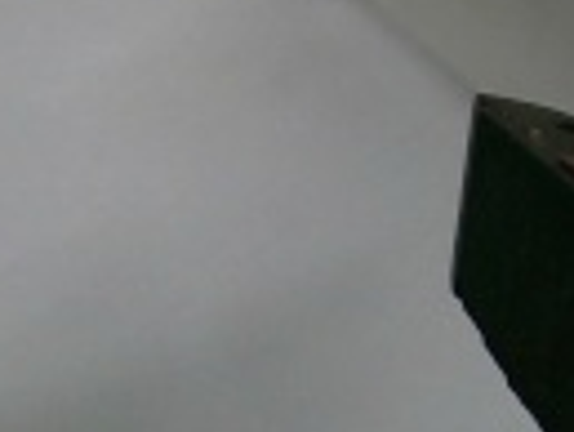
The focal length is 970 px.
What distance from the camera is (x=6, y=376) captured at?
0.566ft

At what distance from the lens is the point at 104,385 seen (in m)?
0.175

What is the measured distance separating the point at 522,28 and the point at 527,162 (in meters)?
0.115

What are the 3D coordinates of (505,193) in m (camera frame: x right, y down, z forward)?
(0.021, -0.003, 0.102)

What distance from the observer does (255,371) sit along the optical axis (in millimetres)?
182

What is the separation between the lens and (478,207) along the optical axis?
0.112m

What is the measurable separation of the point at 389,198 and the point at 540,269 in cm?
11.4

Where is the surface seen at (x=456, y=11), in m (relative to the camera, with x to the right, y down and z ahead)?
(0.036, -0.045, 0.218)

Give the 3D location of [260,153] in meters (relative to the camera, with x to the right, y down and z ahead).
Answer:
(-0.006, -0.014, 0.211)

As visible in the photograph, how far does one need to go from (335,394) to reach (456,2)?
0.090 metres

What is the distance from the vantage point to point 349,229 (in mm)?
204

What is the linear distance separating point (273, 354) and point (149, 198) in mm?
42

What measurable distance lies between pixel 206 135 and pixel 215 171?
1.0 centimetres

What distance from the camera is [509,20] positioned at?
0.676ft

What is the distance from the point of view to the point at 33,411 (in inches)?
6.68

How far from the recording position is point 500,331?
107 millimetres

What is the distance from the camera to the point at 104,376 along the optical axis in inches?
6.94
